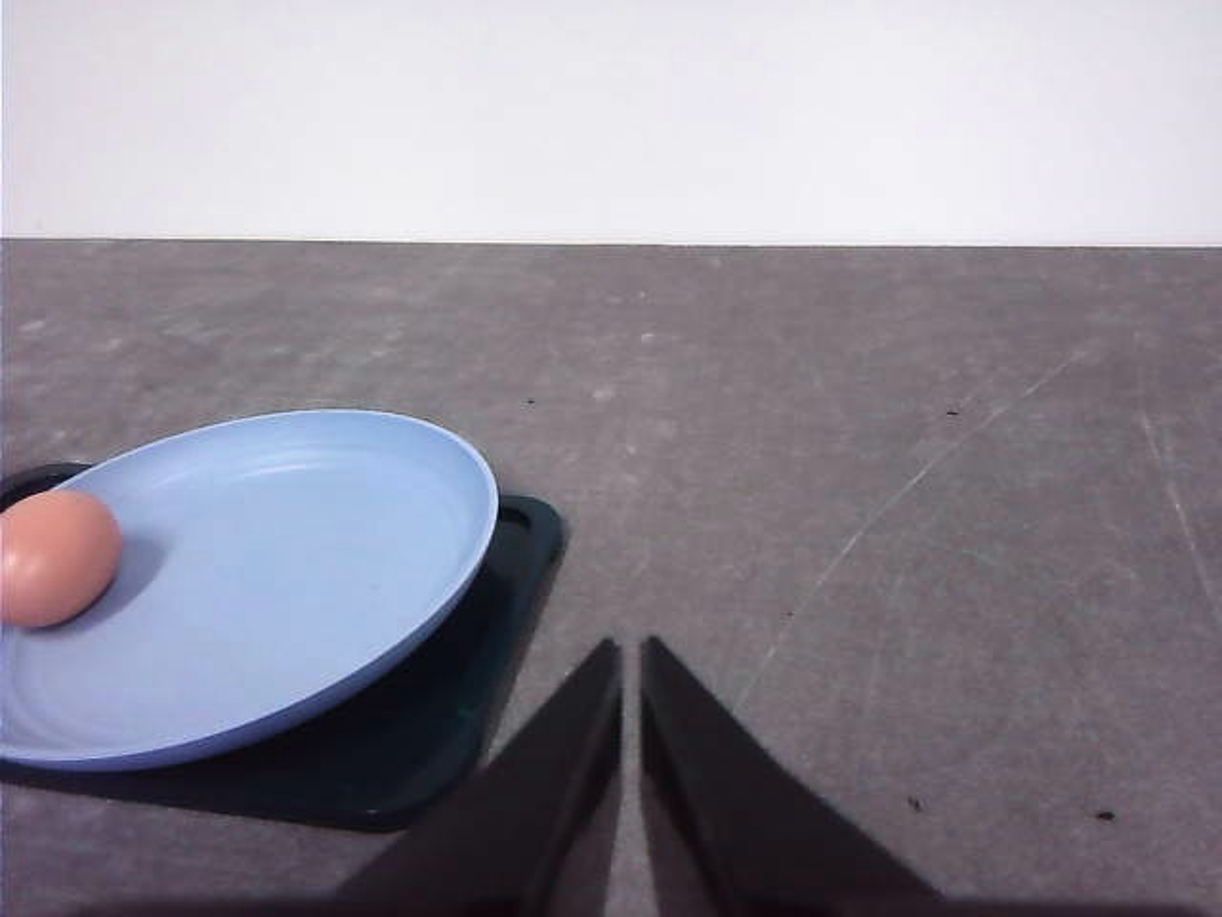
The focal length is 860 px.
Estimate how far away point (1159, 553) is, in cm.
34.7
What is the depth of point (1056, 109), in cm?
62.6
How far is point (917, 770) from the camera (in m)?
0.26
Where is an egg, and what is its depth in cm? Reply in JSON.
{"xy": [56, 554], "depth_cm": 30.5}
